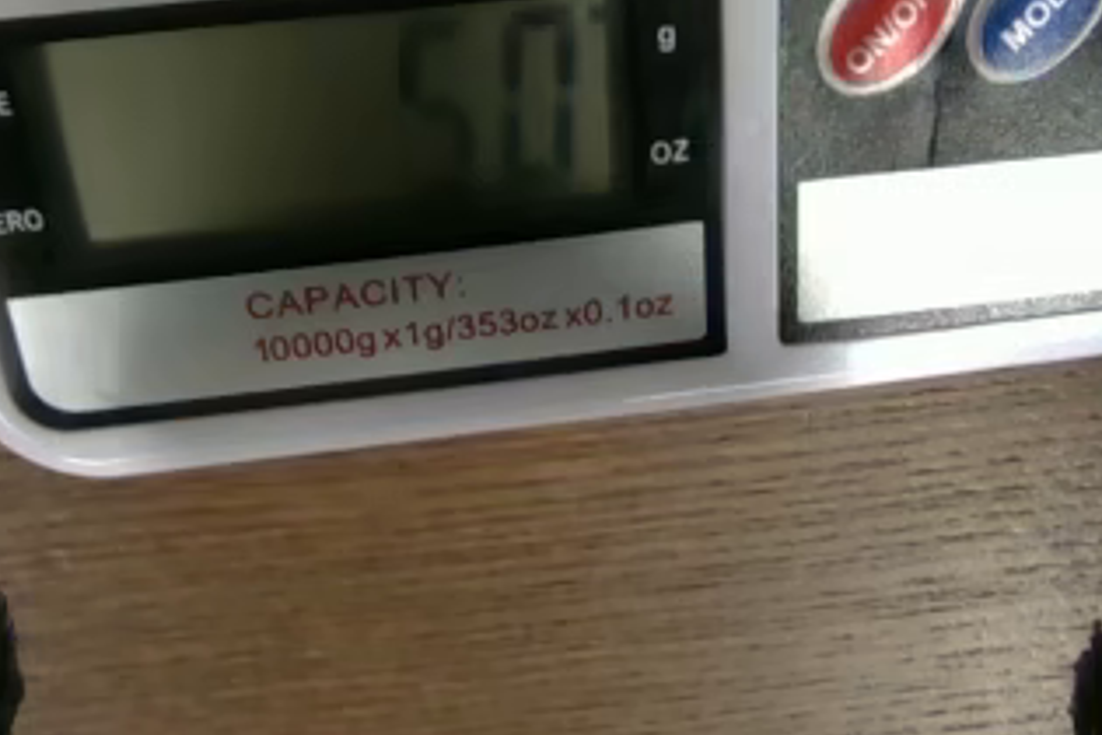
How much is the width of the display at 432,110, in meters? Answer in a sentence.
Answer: That'd be about 0.017 metres.
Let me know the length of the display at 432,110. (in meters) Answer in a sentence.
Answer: I make the display at 432,110 about 0.049 metres.
